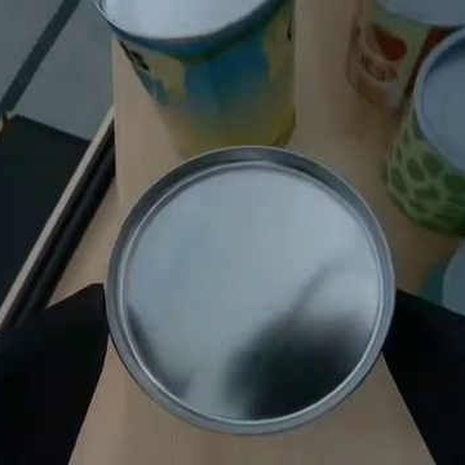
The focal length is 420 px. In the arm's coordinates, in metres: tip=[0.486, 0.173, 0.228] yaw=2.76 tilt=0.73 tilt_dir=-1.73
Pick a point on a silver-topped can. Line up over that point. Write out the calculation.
Silver-topped can: at (248, 291)
Spot straight below the gripper: (251, 309)
Error right in the image ~ 0.001 m
Error up in the image ~ 0.001 m
Image right, in the arm's axes = (cos(yaw), sin(yaw)) = (cos(2.76), sin(2.76)) = (-0.928, 0.372)
Image up, in the arm's axes = (-sin(yaw), cos(yaw)) = (-0.372, -0.928)
Move = error right * image right + error up * image up = 0.001 * (-0.928, 0.372) + 0.001 * (-0.372, -0.928) = (-0.001, -0.001) m
Target = tip + move = (0.486, 0.173) + (-0.001, -0.001) = (0.485, 0.172) m
Distance to move = sqrt((-0.001)**2 + (-0.001)**2) = 0.001 m
Already lined up (within 0.02 m)? 0.001 < 0.02, so yes
